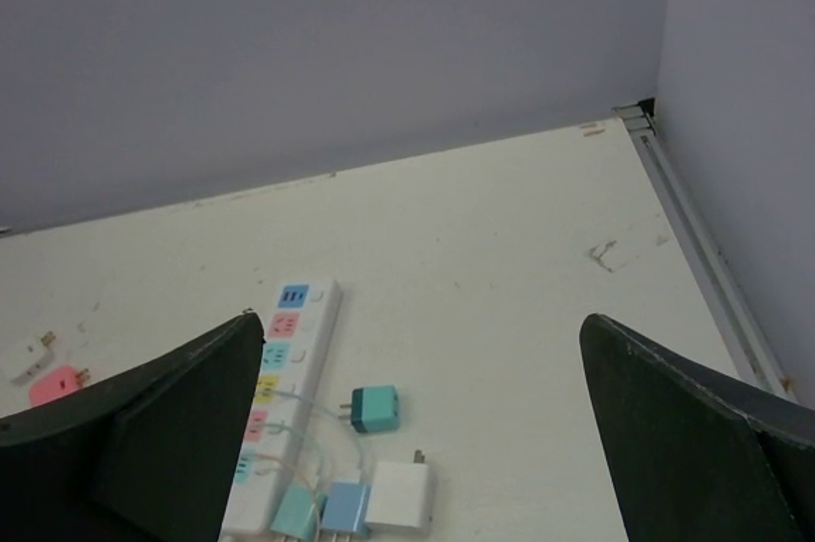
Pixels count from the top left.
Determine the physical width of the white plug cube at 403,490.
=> 2.2 inches
